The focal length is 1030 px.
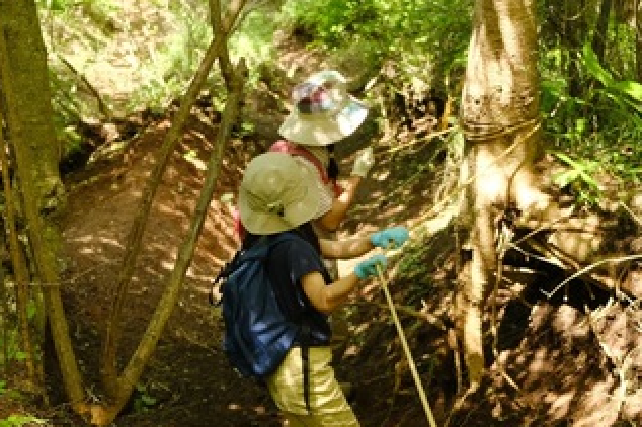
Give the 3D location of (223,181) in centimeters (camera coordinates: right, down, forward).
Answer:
(-109, -36, 1154)

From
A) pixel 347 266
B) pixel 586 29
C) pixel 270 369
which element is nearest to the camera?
pixel 270 369

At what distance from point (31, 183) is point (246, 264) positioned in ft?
3.97

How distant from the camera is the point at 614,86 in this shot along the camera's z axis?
20.8 ft

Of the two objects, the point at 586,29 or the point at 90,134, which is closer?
the point at 586,29

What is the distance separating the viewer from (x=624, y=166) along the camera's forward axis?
19.7 feet

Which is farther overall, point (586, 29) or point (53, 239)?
point (586, 29)

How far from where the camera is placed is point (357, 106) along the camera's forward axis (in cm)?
578

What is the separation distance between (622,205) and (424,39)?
18.6ft

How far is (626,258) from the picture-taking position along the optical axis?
17.2ft

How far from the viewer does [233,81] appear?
19.5ft

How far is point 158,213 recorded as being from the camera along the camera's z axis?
33.2ft

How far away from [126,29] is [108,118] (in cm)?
211

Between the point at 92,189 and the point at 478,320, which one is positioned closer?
the point at 478,320

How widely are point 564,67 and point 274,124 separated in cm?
673

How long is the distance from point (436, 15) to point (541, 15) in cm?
331

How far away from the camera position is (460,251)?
6203 millimetres

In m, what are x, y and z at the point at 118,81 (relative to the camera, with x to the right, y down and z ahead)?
(-2.50, -1.62, 12.74)

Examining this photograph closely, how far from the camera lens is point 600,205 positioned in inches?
226

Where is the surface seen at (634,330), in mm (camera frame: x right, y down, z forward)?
(1584, 599, 5344)

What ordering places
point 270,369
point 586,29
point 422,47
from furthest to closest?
point 422,47, point 586,29, point 270,369

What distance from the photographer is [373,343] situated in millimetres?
7356

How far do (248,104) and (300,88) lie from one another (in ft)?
25.8
